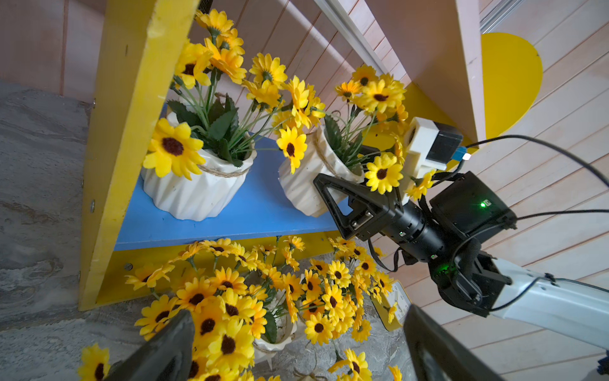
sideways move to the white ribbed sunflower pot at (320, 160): right: 2.5 centimetres
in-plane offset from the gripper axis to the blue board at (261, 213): left: 5.2 centimetres / down: 6.4 centimetres
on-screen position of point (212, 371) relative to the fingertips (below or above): below
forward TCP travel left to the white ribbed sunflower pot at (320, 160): 18.4 centimetres
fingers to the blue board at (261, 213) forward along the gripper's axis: 18.6 centimetres
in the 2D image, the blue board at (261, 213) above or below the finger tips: above
